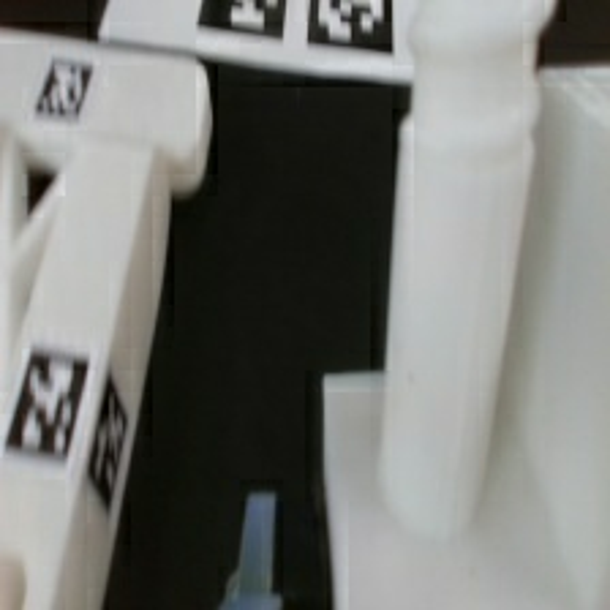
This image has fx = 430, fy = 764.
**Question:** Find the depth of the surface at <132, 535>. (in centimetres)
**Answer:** 15.2 centimetres

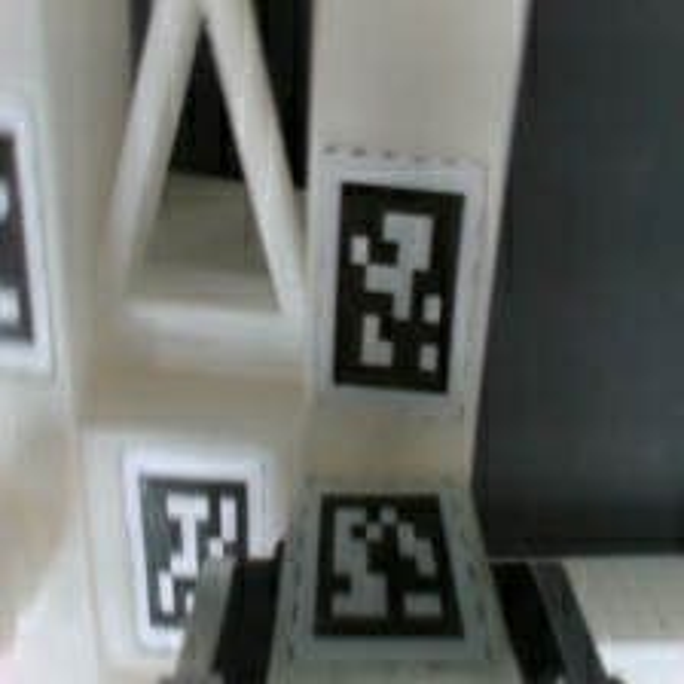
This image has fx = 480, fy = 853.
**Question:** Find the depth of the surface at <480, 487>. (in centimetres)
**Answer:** 20.4 centimetres

